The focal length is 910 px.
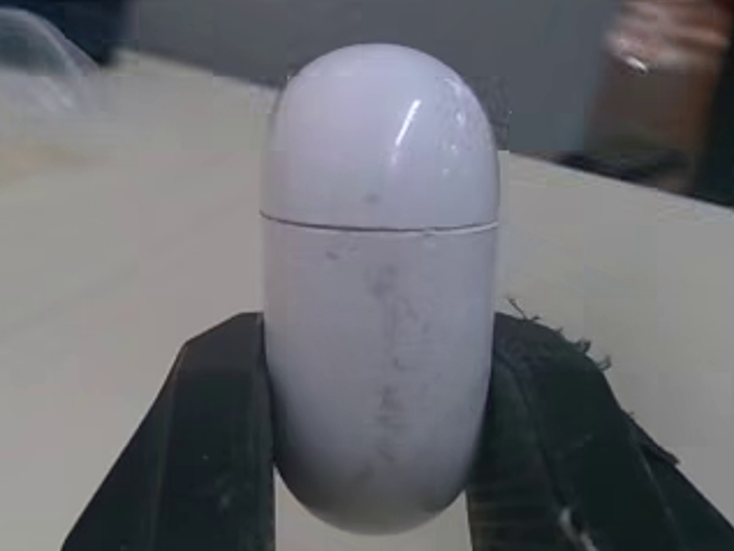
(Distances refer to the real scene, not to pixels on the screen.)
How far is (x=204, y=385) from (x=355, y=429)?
1.3 centimetres

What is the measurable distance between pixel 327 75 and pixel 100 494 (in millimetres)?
40

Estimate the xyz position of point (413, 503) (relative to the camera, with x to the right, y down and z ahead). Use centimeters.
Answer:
(0.4, 2.0, 7.9)

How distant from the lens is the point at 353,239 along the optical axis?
7.4 cm

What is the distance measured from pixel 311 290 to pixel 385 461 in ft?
0.051

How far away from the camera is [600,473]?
6.8cm

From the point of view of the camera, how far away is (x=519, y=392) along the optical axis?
0.250 feet

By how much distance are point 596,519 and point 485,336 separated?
0.019 metres

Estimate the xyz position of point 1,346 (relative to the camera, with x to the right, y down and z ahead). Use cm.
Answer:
(-12.8, 2.5, 30.6)

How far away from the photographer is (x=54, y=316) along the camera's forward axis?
333 mm

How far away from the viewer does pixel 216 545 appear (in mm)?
62

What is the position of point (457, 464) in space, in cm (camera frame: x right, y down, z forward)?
(0.8, 1.6, 7.9)

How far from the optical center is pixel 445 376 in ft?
0.251

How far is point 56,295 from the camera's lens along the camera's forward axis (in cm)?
34.9

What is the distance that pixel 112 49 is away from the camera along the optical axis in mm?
704

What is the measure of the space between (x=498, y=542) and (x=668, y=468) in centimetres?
1.5

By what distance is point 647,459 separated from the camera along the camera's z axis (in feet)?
0.231
